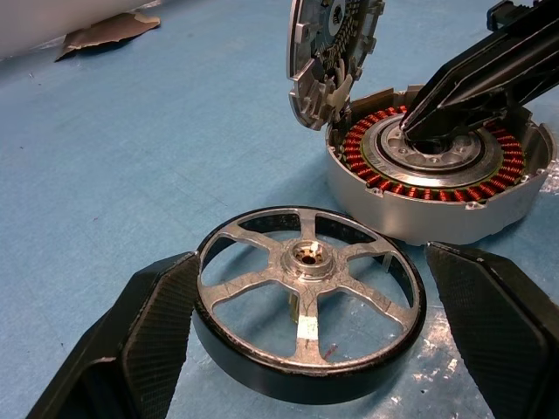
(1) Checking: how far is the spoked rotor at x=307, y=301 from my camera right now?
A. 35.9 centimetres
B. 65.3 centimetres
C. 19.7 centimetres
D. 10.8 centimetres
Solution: D
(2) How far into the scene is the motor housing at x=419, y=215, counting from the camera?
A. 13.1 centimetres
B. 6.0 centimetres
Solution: A
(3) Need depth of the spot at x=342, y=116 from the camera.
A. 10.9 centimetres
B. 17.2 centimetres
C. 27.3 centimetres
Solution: B
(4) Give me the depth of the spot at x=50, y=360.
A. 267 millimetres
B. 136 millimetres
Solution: B
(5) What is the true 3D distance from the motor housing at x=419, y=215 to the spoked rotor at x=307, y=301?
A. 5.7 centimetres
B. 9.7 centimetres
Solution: A
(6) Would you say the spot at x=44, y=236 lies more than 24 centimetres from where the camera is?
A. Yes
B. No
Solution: B
